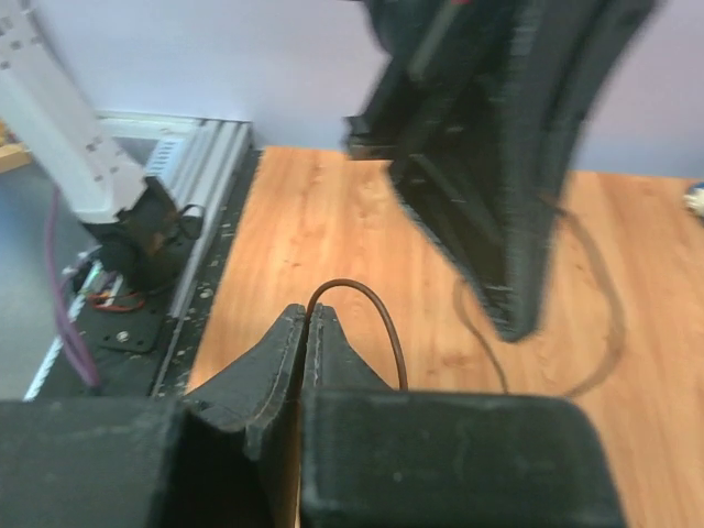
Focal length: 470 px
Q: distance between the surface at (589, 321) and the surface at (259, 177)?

I'd say 46.8 cm.

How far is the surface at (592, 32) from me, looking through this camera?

Approximately 14.7 cm.

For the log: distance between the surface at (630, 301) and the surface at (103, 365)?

About 60.7 cm.

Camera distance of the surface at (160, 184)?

I'd say 48.0 cm.

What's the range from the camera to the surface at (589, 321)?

The camera is 55.6 cm from the surface at (589, 321).

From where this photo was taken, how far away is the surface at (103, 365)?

It's 50.1 cm away.

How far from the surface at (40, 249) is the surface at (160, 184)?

About 24.6 cm.

